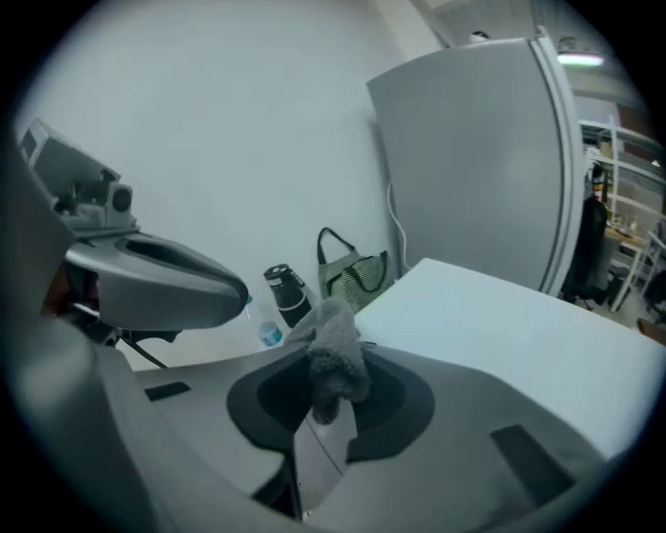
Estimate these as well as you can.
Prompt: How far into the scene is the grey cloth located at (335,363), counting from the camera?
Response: Roughly 7.9 centimetres.

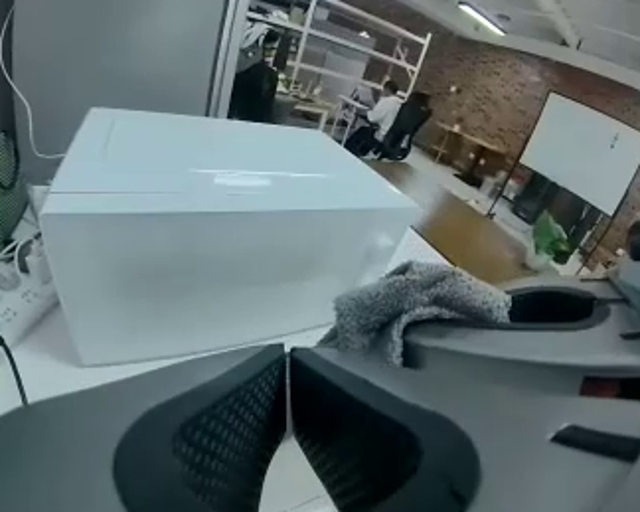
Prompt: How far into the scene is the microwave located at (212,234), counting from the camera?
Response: Roughly 26.8 centimetres.

